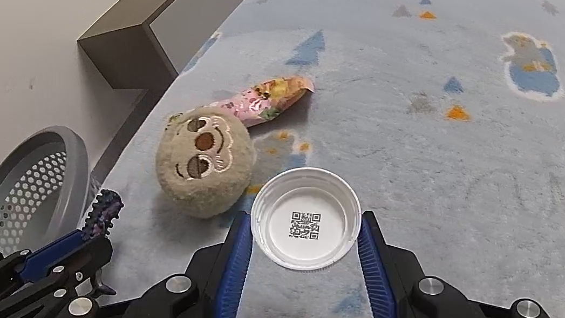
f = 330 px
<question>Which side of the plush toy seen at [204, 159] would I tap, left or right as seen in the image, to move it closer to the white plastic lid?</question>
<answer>left</answer>
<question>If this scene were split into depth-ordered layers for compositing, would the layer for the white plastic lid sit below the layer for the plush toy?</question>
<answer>no</answer>
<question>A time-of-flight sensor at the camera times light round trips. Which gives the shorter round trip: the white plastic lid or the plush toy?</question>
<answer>the white plastic lid</answer>
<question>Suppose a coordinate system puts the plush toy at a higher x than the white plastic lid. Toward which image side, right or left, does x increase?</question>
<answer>left</answer>
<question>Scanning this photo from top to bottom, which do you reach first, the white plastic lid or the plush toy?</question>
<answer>the plush toy</answer>
